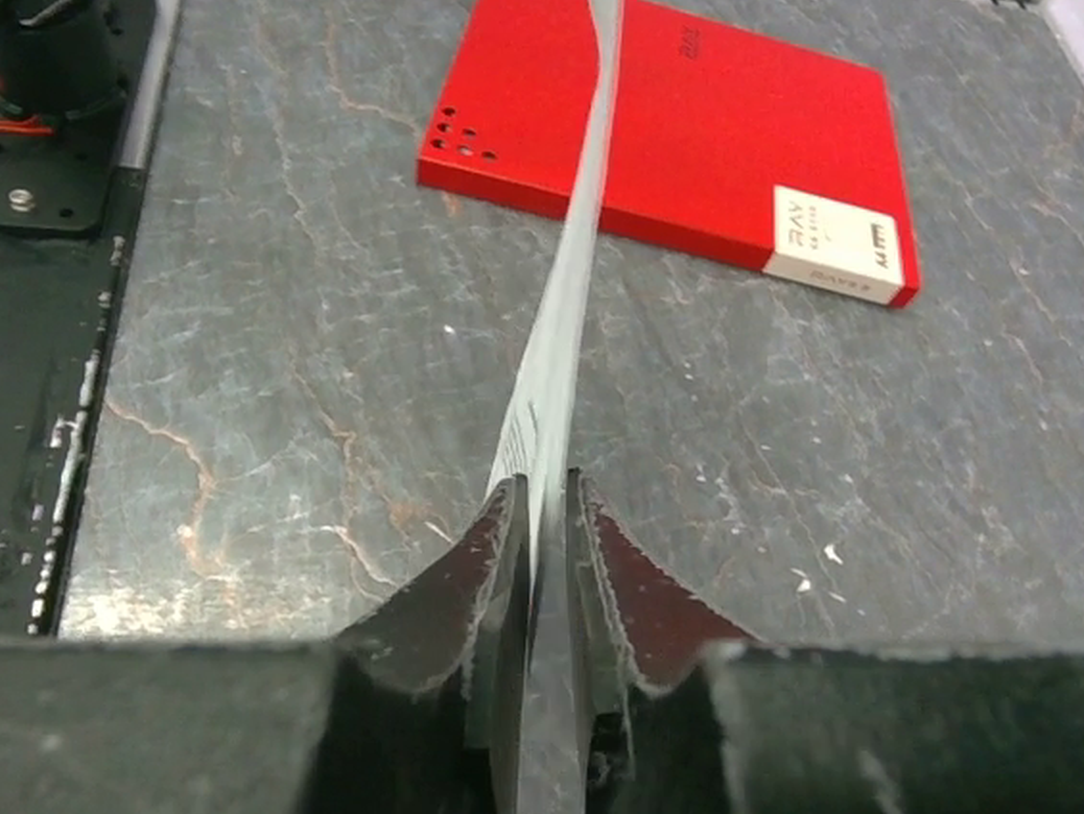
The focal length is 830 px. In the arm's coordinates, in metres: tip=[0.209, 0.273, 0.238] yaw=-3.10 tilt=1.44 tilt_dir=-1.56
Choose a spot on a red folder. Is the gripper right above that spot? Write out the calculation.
Red folder: at (754, 175)
Where the gripper would land: (429, 722)
Gap right in the image ≈ 0.174 m
Gap up in the image ≈ 0.328 m
Image right, in the arm's axes = (cos(yaw), sin(yaw)) = (cos(-3.10), sin(-3.10)) = (-0.999, -0.042)
Image up, in the arm's axes = (-sin(yaw), cos(yaw)) = (0.042, -0.999)
Move = gap right × image right + gap up × image up = 0.174 × (-0.999, -0.042) + 0.328 × (0.042, -0.999) = (-0.160, -0.335) m
New position = tip + move = (0.209, 0.273) + (-0.160, -0.335) = (0.049, -0.062) m
Length of the move = √((-0.160)² + (-0.335)²) = 0.371 m
Lined up (within 0.02 m)? 0.371 ≥ 0.02, so no
